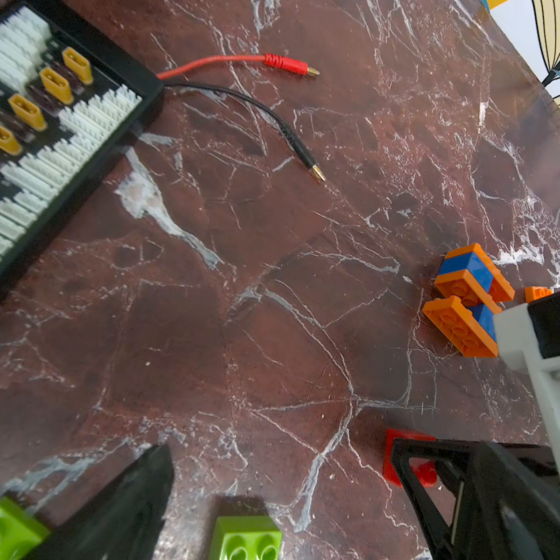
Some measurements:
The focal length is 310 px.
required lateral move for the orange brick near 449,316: right
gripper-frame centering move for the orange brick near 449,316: right 11 cm, then down 5 cm
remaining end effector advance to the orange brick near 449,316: 16 cm
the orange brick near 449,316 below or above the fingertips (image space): above
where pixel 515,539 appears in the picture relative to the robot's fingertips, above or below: below
